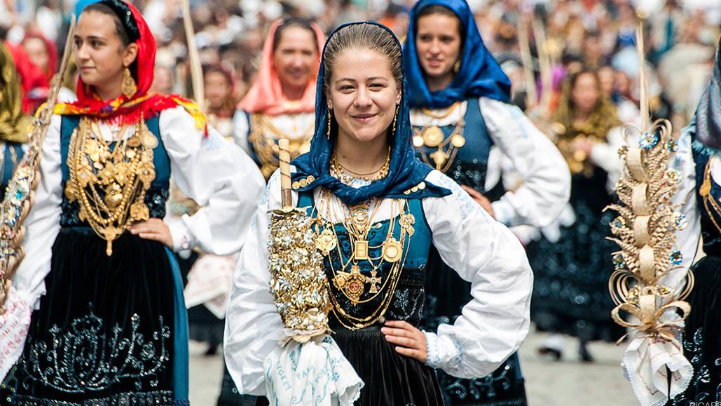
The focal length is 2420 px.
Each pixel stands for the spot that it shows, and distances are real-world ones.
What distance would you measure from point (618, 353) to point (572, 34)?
587 inches

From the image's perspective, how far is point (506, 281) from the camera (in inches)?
272

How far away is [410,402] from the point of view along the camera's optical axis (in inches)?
270

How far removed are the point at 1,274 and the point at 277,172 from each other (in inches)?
73.8

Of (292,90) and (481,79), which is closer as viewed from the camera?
(481,79)

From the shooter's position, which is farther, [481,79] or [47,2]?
[47,2]

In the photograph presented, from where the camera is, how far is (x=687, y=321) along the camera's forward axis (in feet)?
28.7

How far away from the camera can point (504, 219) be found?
1104 centimetres

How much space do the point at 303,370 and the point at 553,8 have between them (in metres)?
28.7

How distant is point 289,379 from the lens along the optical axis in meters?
6.43

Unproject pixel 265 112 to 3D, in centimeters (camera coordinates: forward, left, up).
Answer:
(1278, 50, 48)

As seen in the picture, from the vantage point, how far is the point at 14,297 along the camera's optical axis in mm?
8652

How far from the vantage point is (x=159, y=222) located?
936cm

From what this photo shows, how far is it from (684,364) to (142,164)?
2.43 m

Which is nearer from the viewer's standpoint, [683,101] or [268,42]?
[268,42]

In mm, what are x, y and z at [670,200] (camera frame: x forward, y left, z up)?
(8533, -1093, 10)

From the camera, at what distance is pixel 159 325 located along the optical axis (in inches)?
366

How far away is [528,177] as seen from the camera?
11145 millimetres

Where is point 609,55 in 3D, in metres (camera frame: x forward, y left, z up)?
(31.46, -3.24, 1.92)

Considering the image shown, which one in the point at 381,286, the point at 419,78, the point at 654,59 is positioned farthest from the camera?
the point at 654,59

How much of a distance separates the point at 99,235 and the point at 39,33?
11.0 m

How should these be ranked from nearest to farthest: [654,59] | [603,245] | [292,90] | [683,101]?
1. [292,90]
2. [603,245]
3. [683,101]
4. [654,59]

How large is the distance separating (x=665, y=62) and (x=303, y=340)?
2595 cm
